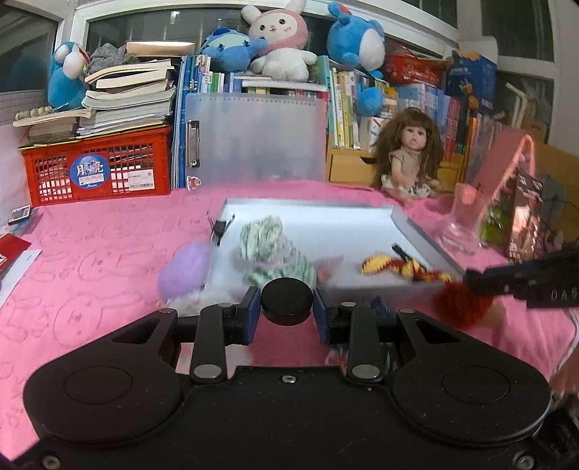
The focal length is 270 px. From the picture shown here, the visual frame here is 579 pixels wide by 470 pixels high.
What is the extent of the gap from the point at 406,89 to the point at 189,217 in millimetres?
709

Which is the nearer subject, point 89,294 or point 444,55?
point 89,294

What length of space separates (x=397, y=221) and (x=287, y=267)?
0.892 feet

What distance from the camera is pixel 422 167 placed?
2.037 feet

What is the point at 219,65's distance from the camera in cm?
53.0

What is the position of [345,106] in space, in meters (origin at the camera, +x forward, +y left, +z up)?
(0.667, -0.153, 0.329)

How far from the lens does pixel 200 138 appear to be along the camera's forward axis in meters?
0.52

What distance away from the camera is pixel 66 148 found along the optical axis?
41.6 cm

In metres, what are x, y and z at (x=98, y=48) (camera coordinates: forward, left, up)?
(0.386, 0.425, 0.404)

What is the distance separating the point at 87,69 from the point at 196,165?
364 mm

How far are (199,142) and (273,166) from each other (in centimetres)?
17.8

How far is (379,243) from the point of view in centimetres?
39.4

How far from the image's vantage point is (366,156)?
0.67 meters

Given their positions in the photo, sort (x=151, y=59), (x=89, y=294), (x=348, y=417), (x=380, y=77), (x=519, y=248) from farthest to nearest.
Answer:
(x=380, y=77), (x=151, y=59), (x=519, y=248), (x=89, y=294), (x=348, y=417)

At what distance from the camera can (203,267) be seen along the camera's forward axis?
0.23m

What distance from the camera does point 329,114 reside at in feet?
2.11

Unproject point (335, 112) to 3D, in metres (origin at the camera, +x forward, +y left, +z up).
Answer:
(0.670, -0.125, 0.312)

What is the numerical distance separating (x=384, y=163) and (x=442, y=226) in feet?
0.79

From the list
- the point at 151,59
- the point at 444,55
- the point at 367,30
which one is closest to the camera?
the point at 151,59

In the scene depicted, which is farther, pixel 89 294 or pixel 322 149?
pixel 322 149

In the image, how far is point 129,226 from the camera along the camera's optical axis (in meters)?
0.39

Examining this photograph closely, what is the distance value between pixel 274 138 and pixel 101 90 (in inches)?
15.97

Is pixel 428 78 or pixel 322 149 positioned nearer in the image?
pixel 322 149
